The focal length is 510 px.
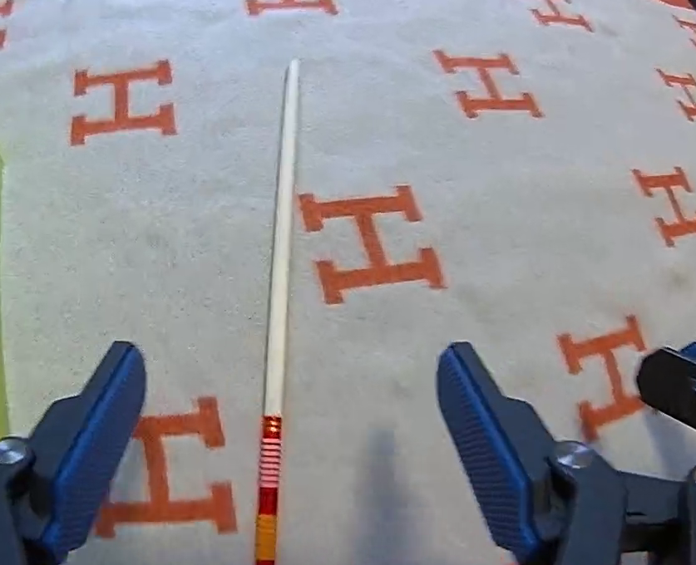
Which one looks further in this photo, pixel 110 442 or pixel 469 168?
pixel 469 168

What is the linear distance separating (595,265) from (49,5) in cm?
30.2

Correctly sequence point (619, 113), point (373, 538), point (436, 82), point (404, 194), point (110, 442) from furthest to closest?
point (619, 113) > point (436, 82) > point (404, 194) > point (373, 538) > point (110, 442)

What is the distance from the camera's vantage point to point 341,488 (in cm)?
15.8

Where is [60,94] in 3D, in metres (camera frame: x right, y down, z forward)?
(-0.127, -0.082, 0.191)

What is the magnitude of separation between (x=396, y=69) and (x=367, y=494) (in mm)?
185

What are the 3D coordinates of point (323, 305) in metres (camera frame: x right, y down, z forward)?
(-0.009, 0.008, 0.180)

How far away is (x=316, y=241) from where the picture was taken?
0.188 metres

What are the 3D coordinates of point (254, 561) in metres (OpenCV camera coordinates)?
(-0.027, 0.089, 0.144)

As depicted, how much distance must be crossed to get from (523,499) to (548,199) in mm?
170

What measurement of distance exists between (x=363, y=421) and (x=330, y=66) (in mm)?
156

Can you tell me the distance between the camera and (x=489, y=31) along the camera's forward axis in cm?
25.6

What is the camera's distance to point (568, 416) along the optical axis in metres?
0.181

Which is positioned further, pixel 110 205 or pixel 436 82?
pixel 436 82

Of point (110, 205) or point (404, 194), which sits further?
point (404, 194)

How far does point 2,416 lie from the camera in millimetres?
138

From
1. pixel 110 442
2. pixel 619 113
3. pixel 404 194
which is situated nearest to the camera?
pixel 110 442

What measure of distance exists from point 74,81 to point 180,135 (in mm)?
62

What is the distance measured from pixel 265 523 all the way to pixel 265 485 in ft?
0.041

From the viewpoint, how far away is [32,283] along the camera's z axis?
16.1 cm

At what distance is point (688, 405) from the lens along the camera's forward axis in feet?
0.433

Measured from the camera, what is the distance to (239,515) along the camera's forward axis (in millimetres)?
149

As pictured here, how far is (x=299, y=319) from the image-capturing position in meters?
0.177
